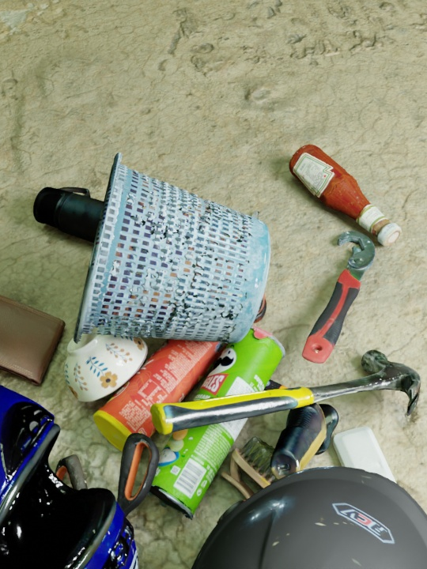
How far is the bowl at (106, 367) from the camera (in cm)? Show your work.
Opposite edges: (65, 359), (145, 359)
Physical span parallel to the image plane ≈ 10.2 cm
Span in pixels = 145 - 65 = 80 px
Focal length ≈ 730 px
Distance from the camera = focal length * physical span / span in pixels = 730 * 10.2 / 80 = 93.1 cm
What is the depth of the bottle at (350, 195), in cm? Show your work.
Opposite edges: (294, 152), (395, 241)
Physical span parallel to the image plane ≈ 19.9 cm
Span in pixels = sqrt((395 - 294)^2 + (241 - 152)^2) = 135 px
Distance from the camera = focal length * physical span / span in pixels = 730 * 19.9 / 135 = 107.6 cm
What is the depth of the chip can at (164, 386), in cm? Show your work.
Opposite edges: (113, 446), (217, 342)
Physical span parallel to the image plane ≈ 18.6 cm
Span in pixels = sqrt((217 - 113)^2 + (446 - 342)^2) = 147 px
Distance from the camera = focal length * physical span / span in pixels = 730 * 18.6 / 147 = 92.4 cm
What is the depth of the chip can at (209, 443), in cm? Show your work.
Opposite edges: (262, 330), (164, 502)
Physical span parallel to the image plane ≈ 23.6 cm
Span in pixels = sqrt((262 - 164)^2 + (502 - 330)^2) = 198 px
Distance from the camera = focal length * physical span / span in pixels = 730 * 23.6 / 198 = 87.0 cm
